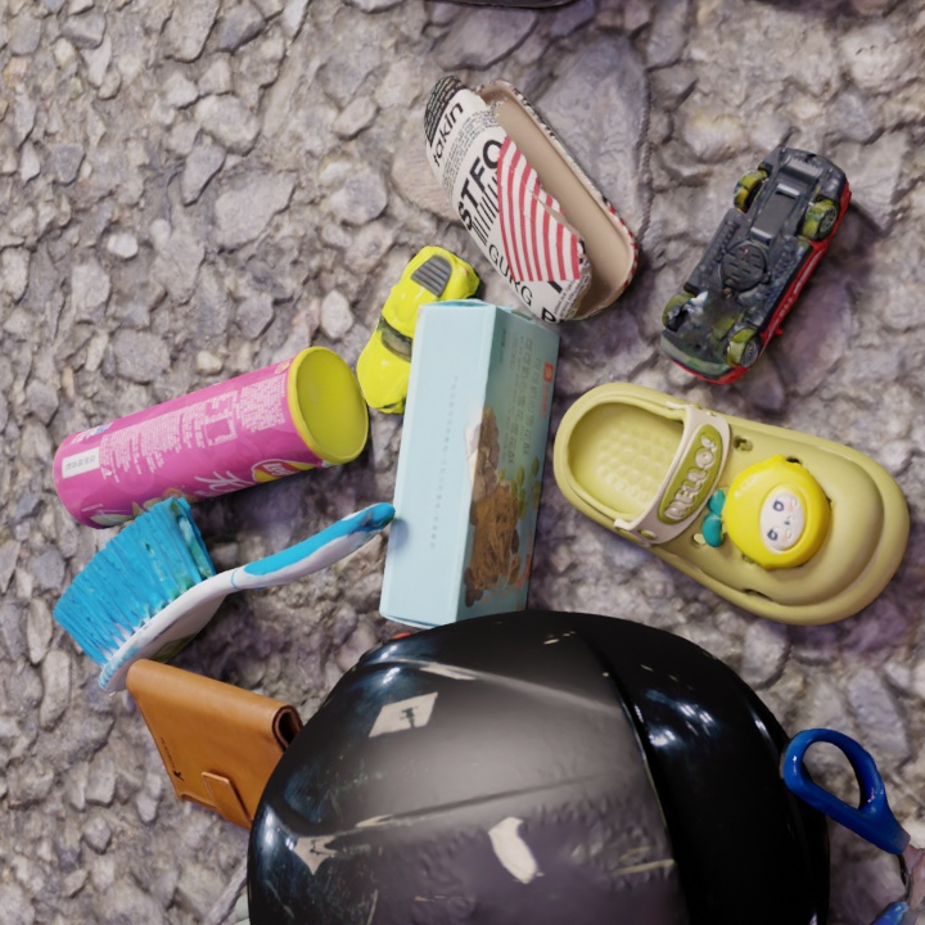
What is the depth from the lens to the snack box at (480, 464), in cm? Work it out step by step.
Opposite edges: (478, 301), (435, 627)
Physical size across the view ≈ 17.9 cm
Size in the image = √((478 - 435)² + (627 - 301)²) = 329 px
Focal length ≈ 1180 px
Distance from the camera = focal length × physical size / size in the image = 1180 × 17.9 / 329 = 64.2 cm
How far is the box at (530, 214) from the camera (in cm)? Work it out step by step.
Opposite edges: (435, 85), (609, 306)
Physical size across the view ≈ 15.9 cm
Size in the image = √((609 - 435)² + (306 - 85)²) = 281 px
Distance from the camera = focal length × physical size / size in the image = 1180 × 15.9 / 281 = 66.8 cm
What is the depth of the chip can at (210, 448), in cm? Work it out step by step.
Opposite edges: (58, 497), (363, 395)
Physical size across the view ≈ 20.5 cm
Size in the image = √((363 - 58)² + (497 - 395)²) = 322 px
Distance from the camera = focal length × physical size / size in the image = 1180 × 20.5 / 322 = 75.1 cm
